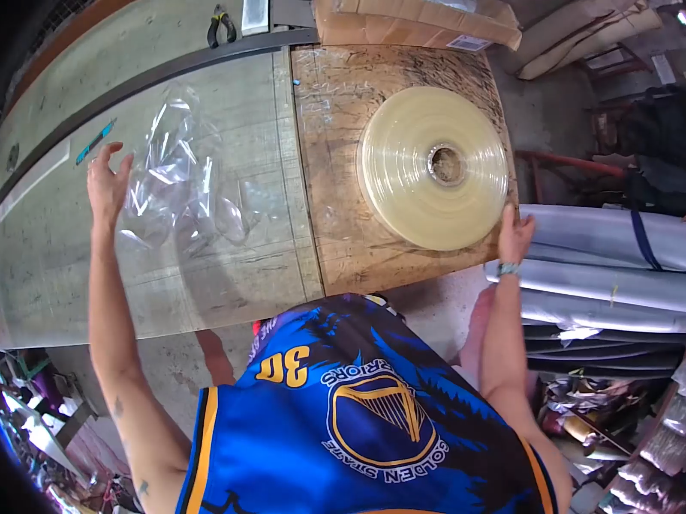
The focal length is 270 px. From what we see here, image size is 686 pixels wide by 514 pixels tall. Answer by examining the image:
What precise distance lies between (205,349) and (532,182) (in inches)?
89.99

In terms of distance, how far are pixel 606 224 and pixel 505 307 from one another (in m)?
0.827

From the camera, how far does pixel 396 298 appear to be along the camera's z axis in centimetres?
144.5

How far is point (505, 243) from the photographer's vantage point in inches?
17.29

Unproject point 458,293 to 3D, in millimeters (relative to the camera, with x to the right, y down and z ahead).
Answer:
(737, 239, 1566)

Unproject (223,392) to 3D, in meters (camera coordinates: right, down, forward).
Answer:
(-0.129, 0.142, 0.231)

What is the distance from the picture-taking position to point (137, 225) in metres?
0.421

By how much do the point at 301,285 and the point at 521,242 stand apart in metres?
0.448

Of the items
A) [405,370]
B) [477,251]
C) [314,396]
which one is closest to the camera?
[314,396]

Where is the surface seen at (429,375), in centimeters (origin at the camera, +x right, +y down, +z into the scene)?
(10.0, 14.2, 28.1)

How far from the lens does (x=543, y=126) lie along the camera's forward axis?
4.183 ft

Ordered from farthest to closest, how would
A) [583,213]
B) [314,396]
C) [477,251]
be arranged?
1. [583,213]
2. [477,251]
3. [314,396]

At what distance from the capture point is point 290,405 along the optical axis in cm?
21.0

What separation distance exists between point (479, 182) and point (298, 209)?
396 mm

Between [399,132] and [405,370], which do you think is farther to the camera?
[399,132]

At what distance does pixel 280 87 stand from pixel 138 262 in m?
0.469

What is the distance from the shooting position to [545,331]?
1.263 m

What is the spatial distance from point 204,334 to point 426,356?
1289 mm

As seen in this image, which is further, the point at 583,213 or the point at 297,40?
the point at 583,213

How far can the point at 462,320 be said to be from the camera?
1.575 m

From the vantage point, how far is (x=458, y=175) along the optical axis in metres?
0.513

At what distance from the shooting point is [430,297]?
1.510 metres

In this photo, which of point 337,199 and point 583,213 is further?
point 583,213
